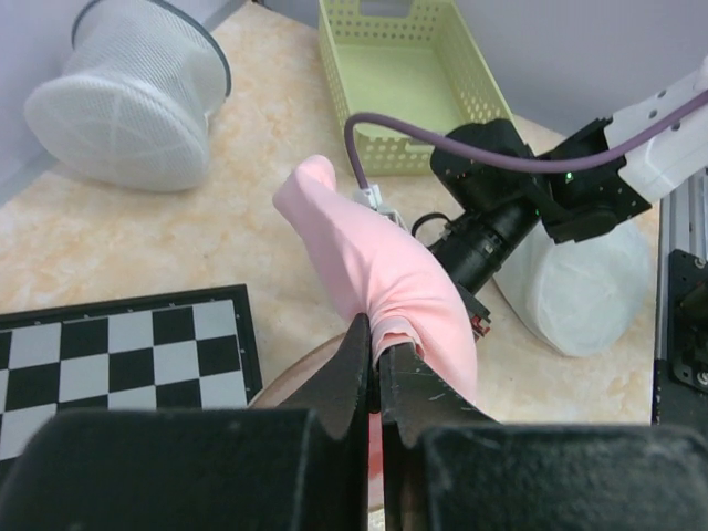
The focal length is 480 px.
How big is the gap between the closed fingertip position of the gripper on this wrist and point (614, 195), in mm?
302

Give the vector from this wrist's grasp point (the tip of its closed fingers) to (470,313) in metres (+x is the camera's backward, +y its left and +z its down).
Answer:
(-0.267, -0.095, 0.023)

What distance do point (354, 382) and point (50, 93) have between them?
1.444ft

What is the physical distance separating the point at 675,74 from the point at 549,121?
7.42 inches

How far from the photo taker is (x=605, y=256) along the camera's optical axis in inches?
18.86

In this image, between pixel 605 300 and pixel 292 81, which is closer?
pixel 605 300

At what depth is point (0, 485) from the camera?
35.4 centimetres

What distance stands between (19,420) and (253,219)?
27.8cm

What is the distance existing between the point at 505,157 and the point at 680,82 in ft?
0.450

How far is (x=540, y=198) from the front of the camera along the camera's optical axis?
15.05 inches

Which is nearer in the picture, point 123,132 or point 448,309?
point 448,309

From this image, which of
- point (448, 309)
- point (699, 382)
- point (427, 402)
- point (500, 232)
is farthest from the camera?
point (699, 382)

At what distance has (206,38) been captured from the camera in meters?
0.493

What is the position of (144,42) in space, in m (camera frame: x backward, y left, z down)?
(-0.437, 0.189, -0.201)

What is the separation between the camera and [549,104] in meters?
0.767

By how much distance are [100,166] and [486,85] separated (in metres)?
0.478

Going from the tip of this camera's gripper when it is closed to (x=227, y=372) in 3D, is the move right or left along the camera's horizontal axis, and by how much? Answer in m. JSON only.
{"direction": "left", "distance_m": 0.118}

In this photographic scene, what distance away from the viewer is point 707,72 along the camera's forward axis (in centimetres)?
31.0

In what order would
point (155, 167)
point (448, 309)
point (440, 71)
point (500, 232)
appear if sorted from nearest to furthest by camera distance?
point (448, 309)
point (500, 232)
point (155, 167)
point (440, 71)

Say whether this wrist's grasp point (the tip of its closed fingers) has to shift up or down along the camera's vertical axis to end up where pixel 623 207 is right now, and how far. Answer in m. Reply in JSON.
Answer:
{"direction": "up", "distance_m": 0.066}

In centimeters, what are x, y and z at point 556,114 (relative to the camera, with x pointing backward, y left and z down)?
(-77.4, -33.7, -25.1)

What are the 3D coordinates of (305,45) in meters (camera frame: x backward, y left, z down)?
(-0.730, 0.073, -0.334)

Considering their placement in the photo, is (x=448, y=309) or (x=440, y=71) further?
(x=440, y=71)

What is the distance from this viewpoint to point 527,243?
0.502 meters

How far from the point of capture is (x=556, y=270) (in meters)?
0.474

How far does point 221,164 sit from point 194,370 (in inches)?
10.33

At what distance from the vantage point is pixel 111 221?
510mm
